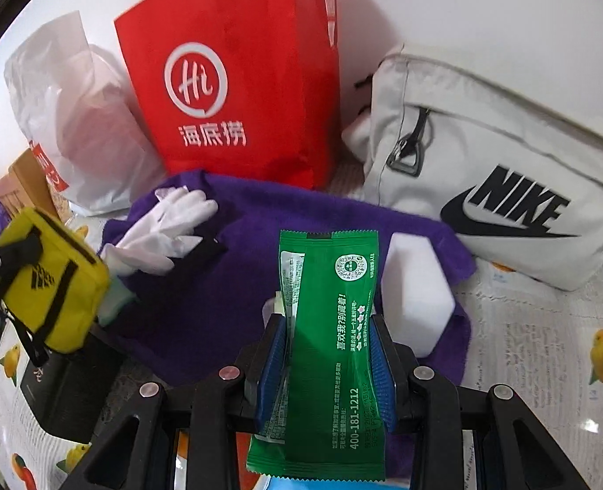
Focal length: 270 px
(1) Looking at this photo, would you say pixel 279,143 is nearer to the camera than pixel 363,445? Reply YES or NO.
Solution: NO.
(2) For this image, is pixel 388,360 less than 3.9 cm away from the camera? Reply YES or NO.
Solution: NO.
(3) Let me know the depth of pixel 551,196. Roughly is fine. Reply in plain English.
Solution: Roughly 15 cm.
